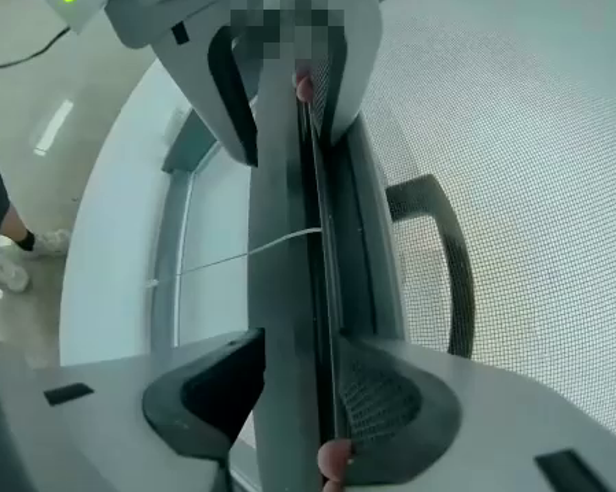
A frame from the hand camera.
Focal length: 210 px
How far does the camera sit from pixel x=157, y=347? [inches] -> Maybe 20.9 inches.
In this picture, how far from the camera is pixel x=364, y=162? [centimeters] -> Pixel x=364, y=162 sits about 11.9 centimeters away.
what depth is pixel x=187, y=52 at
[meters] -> The depth is 0.062 meters.
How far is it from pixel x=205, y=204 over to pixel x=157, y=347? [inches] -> Somewhere around 19.1 inches.
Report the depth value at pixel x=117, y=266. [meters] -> That's 0.516 meters.
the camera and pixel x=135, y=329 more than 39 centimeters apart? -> Yes
